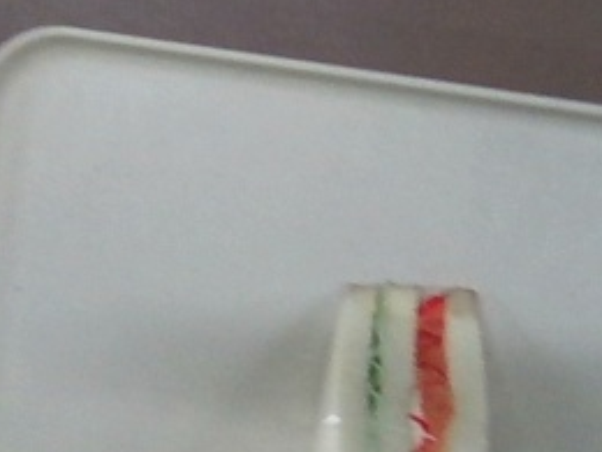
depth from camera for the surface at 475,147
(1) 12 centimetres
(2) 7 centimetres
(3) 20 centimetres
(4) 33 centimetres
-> 4
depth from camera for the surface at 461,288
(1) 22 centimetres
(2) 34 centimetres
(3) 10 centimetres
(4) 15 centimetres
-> 2
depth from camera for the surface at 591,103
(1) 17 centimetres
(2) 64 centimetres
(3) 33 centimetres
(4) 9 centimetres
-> 3
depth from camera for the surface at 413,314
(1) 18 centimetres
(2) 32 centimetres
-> 2
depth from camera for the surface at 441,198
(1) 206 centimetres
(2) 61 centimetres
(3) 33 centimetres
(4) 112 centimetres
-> 3
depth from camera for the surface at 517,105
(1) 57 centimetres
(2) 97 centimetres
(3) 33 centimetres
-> 3
